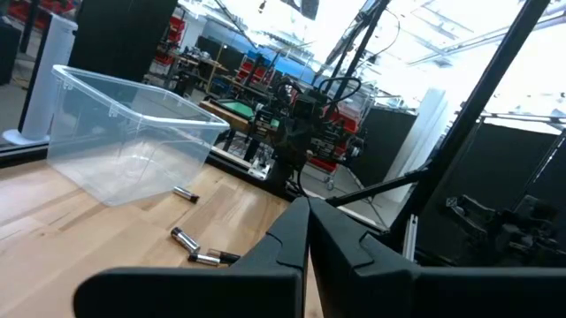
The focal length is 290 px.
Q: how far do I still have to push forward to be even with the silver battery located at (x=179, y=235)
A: Approx. 10.1 in.
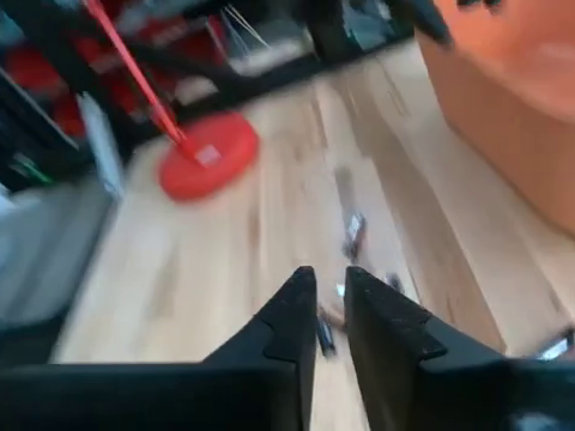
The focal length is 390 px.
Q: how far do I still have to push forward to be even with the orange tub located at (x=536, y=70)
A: Approx. 13.0 in.
